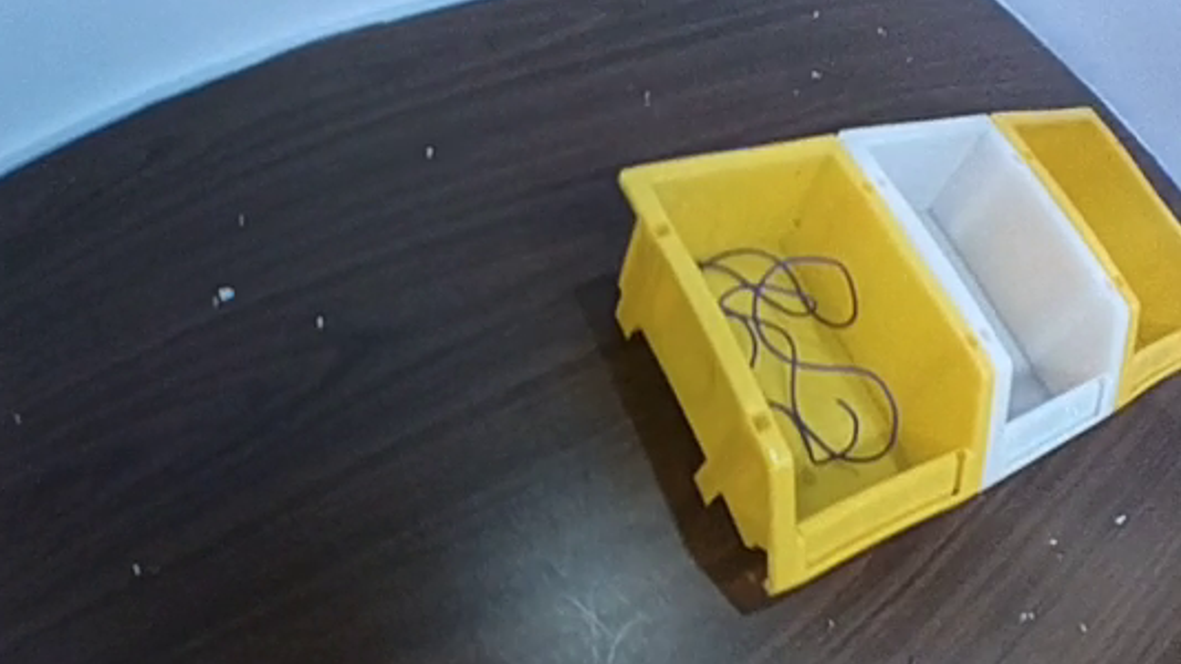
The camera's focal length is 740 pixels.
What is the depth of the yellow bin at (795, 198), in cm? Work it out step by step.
True span ≈ 18.4 cm
Opposite edges: (702, 155), (897, 530)
Span in pixels = √((897 - 702)² + (530 - 155)²) = 423 px
Distance = focal length × true span / span in pixels = 740 × 18.4 / 423 = 32.2 cm
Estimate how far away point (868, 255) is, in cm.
33.2
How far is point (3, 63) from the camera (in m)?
0.325
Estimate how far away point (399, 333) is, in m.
0.345
